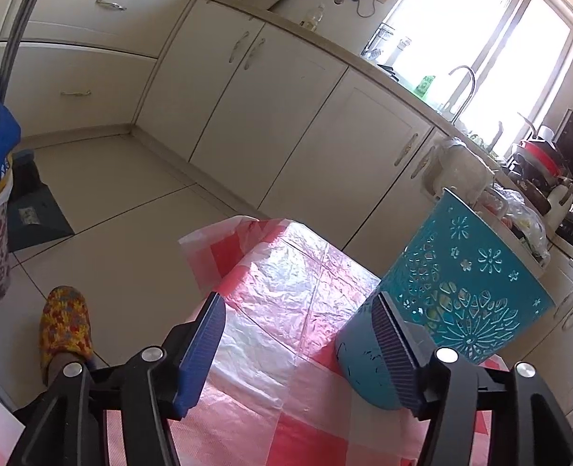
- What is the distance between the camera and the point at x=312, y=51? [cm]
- 89.5 centimetres
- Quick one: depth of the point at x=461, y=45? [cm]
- 118.4 centimetres
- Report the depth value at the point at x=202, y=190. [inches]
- 47.8 inches
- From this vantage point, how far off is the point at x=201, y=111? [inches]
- 42.6 inches
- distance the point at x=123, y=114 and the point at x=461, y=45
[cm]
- 182.8 centimetres
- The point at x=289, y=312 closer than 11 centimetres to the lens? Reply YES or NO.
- NO
